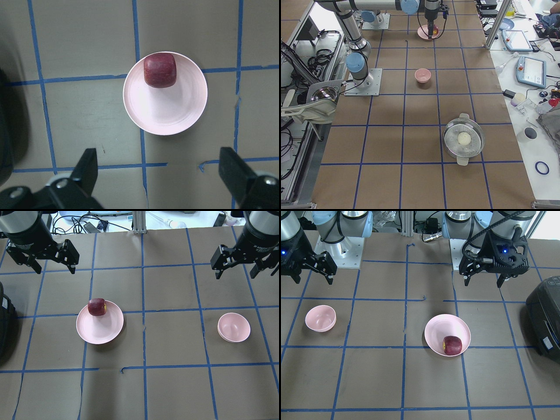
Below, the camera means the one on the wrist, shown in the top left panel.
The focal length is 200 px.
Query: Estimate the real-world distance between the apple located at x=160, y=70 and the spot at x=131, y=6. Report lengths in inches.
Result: 6.8 in
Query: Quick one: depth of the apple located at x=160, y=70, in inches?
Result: 16.1 in
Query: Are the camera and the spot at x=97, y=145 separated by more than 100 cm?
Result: no
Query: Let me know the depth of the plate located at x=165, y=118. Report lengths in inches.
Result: 19.9 in
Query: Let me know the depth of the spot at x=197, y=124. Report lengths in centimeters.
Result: 51.5 cm
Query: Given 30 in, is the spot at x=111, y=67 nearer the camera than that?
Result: yes
